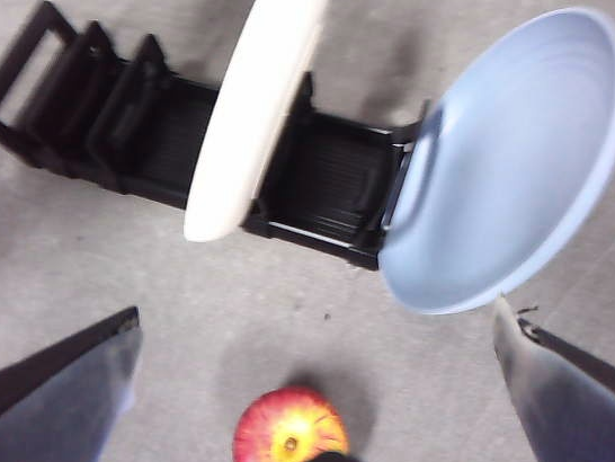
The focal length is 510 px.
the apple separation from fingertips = 19.5 centimetres
